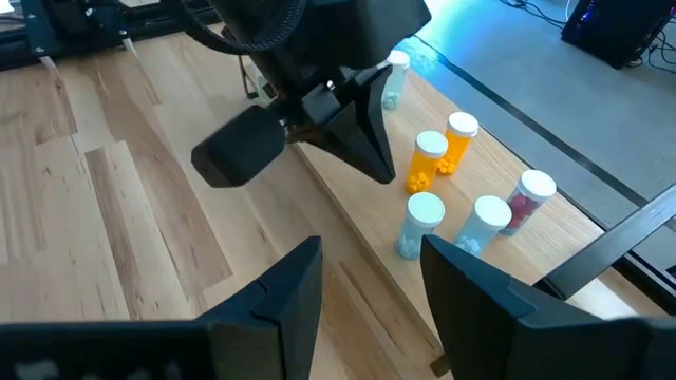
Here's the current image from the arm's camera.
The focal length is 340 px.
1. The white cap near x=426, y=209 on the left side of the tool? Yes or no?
No
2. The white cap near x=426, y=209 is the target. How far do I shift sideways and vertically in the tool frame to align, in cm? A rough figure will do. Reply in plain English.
The alignment correction needed for the white cap near x=426, y=209 in the tool frame is 5 cm right and 4 cm down.
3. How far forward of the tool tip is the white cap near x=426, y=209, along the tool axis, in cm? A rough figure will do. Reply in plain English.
The fingertips would draw level with the white cap near x=426, y=209 after a forward move of 13 cm.
